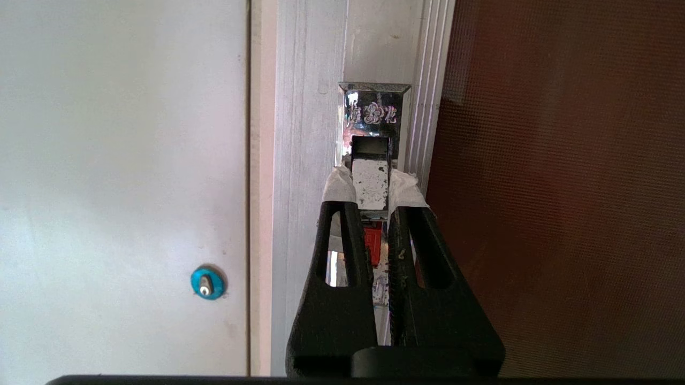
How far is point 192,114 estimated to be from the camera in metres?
0.38

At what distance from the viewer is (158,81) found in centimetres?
37.5

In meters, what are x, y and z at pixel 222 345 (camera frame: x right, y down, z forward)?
(-0.165, 0.209, 0.471)

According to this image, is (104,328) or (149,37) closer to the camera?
(149,37)

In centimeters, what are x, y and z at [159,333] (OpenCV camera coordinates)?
(-25.9, 19.8, 48.4)

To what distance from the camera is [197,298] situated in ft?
1.50

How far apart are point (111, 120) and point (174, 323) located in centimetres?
27.9

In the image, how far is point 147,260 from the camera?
1.473 feet

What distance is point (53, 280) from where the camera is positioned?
0.48 m

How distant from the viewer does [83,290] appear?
1.570ft

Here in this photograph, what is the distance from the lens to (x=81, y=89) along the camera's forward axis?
1.280 ft

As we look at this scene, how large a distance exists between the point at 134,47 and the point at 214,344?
382 millimetres

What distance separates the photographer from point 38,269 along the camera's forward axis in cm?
47.6

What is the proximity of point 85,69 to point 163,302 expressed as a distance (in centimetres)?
30.4

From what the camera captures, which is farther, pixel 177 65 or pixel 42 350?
pixel 42 350

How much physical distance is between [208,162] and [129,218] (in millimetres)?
141
